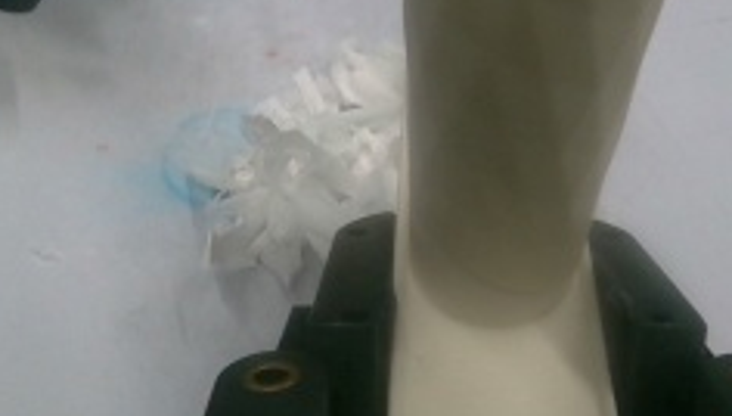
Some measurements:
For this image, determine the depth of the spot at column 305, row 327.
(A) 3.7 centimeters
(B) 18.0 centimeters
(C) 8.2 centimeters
C
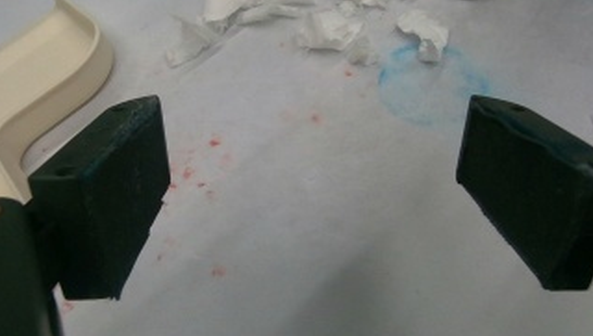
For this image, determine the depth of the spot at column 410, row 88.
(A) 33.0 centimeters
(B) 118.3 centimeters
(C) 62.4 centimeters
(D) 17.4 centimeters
D
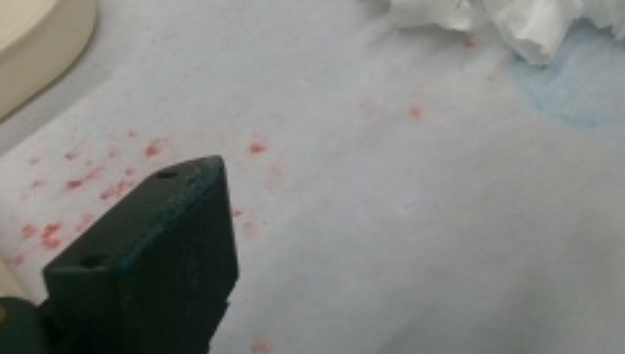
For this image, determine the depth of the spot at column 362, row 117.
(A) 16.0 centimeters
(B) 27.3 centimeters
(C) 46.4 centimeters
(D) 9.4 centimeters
A
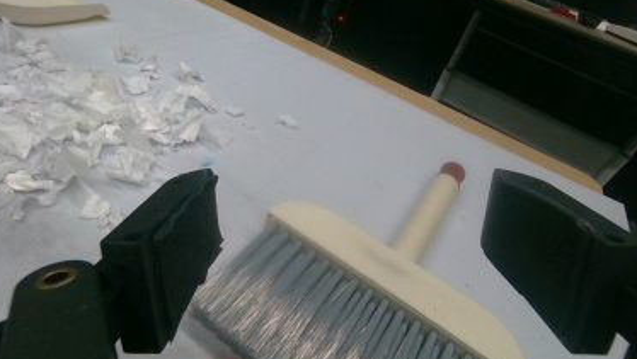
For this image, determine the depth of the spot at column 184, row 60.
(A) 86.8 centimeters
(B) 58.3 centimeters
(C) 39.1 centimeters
C
